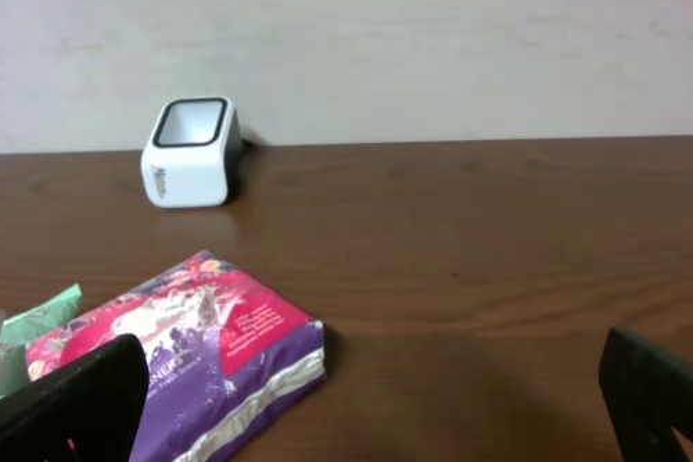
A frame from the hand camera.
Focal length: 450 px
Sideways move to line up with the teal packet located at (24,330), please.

22.1 centimeters left

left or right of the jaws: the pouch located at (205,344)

left

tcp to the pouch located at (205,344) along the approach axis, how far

around 11.2 centimeters

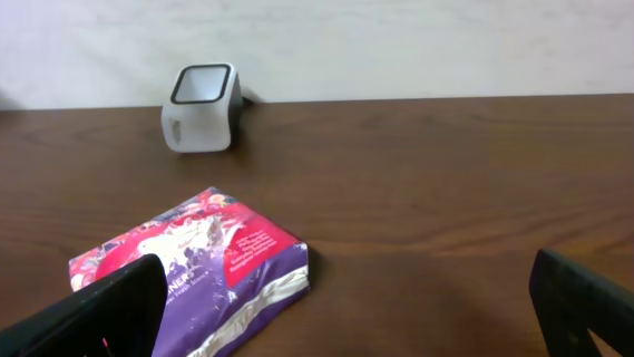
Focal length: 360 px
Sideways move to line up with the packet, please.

9.8 centimeters left

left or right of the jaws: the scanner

left

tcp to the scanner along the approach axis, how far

around 37.1 centimeters

